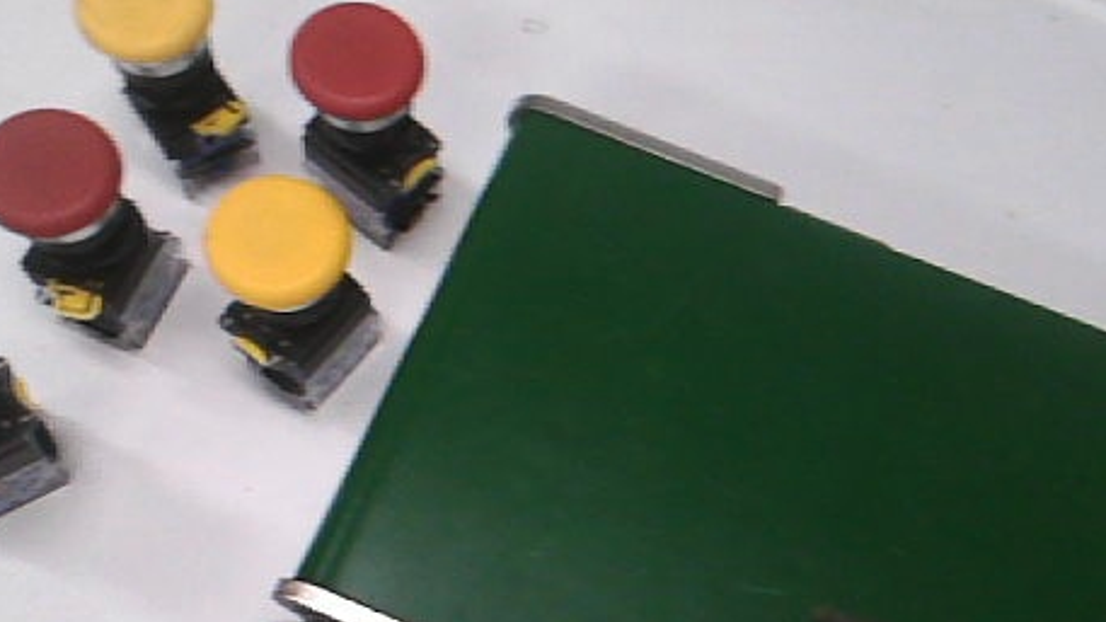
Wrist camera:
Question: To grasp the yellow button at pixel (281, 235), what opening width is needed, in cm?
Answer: 3.8 cm.

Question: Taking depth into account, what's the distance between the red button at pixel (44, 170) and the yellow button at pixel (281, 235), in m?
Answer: 0.064 m.

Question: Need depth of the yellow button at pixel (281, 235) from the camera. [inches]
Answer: 12.3 in.

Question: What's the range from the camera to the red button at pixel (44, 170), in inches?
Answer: 12.4 in.

